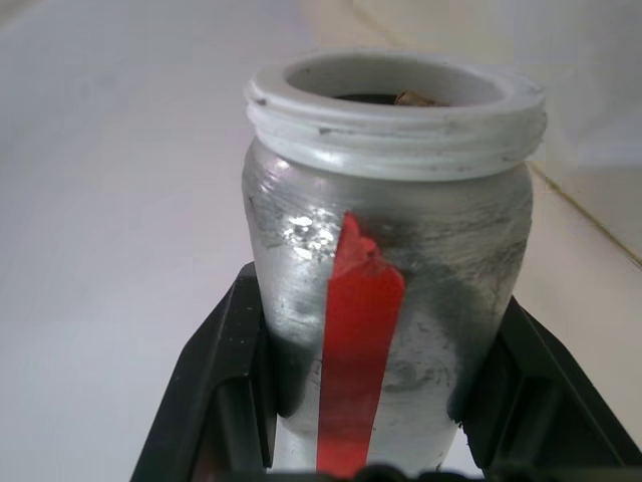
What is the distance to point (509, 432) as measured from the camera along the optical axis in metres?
0.066

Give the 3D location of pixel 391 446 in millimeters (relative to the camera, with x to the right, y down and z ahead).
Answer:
(13, 38, 73)

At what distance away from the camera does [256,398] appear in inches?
2.43

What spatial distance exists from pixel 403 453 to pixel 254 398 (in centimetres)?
3.4

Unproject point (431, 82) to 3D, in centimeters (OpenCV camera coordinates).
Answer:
(1.9, -2.7, 6.7)

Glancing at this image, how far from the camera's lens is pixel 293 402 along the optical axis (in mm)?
73

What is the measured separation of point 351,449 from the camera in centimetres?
7.3

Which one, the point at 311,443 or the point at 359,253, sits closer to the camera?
the point at 359,253

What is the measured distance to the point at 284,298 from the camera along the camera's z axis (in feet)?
0.200

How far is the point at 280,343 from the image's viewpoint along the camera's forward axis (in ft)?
0.218

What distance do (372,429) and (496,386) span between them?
2.2cm

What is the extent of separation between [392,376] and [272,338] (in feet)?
0.069

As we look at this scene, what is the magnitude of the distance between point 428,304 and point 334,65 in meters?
0.042

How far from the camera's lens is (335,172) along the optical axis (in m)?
0.054

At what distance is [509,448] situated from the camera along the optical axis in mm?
67

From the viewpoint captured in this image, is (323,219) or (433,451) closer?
(323,219)

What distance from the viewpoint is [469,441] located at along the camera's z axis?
0.246ft

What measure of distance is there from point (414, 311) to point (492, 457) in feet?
0.116

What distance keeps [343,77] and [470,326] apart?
0.046 m

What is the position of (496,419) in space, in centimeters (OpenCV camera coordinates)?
(3.0, 3.0, 6.7)
